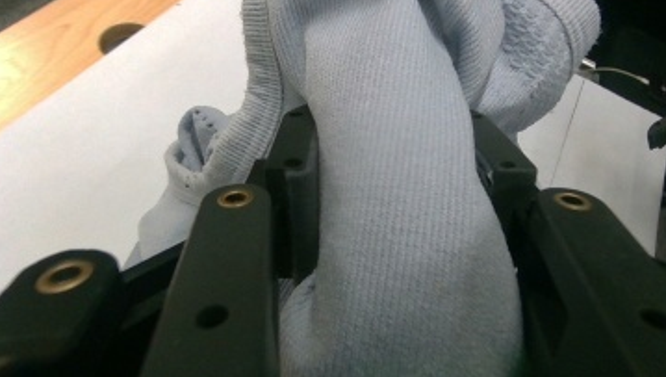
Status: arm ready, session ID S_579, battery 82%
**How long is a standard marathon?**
About 42.2 kilometres

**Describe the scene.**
A black gripper is around a bunched-up piece of light blue ribbed fabric. The fabric is above a white surface, with some light wood showing in the top left corner. Dark items are partly visible at the right edge.

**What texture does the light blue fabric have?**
Fine ribbed lines

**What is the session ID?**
S_579

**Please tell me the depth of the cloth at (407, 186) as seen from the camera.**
3.2 inches

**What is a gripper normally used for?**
It is used to grasp and hold objects so they can be moved.

